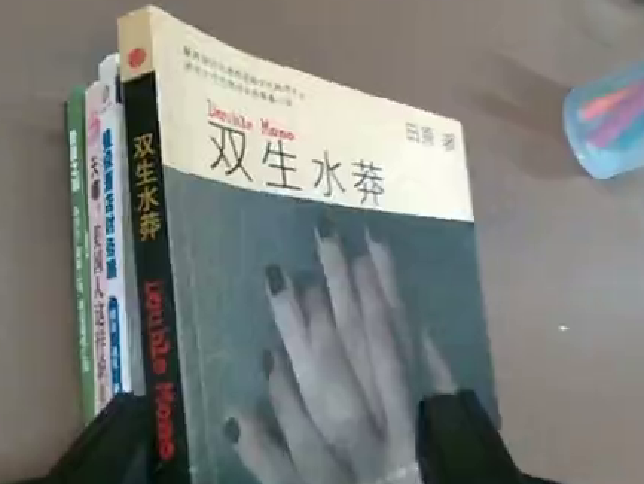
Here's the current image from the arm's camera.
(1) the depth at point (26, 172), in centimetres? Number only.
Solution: 20.8
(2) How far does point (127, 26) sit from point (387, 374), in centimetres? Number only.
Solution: 14.7
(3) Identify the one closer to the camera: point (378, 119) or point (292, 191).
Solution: point (292, 191)
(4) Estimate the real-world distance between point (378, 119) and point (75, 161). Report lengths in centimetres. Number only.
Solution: 11.9
